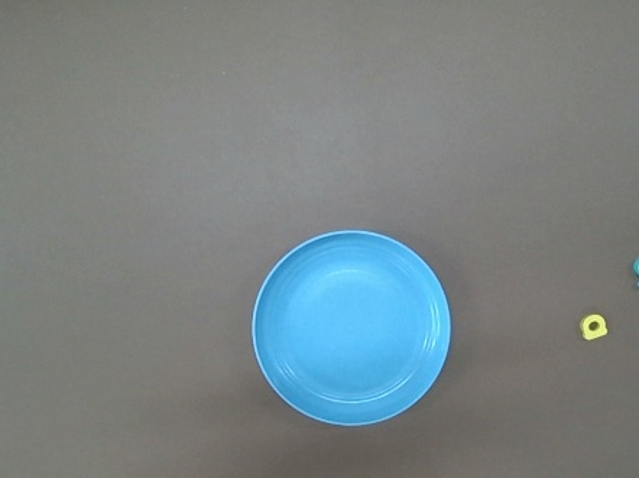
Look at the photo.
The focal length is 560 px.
the blue plate seen at (352, 328) depth from viewpoint - 57.5 cm
the blue plate seen at (352, 328) physical width - 19.8 cm
